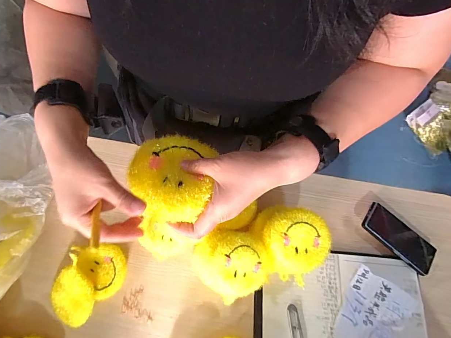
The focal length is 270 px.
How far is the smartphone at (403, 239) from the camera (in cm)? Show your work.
Edges: (367, 211), (431, 265)
Real span across the view ≈ 19.2 cm
Span in pixels = √((431 - 367)² + (265 - 211)²) = 84 px
Depth = focal length · real span / span in pixels = 270 · 19.2 / 84 = 61.7 cm
